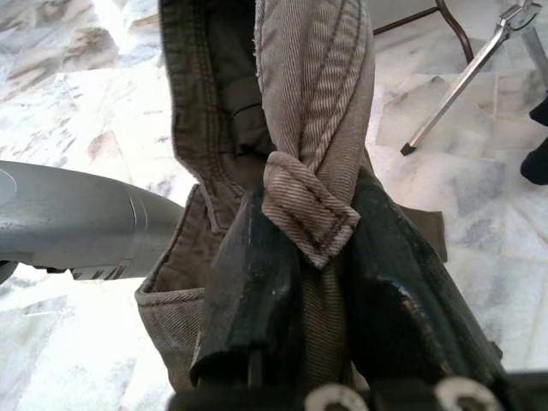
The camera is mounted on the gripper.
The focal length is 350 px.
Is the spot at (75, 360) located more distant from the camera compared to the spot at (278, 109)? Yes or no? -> Yes.
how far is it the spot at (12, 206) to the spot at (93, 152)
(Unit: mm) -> 1180 mm.
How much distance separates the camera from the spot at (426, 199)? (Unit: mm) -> 901 mm.
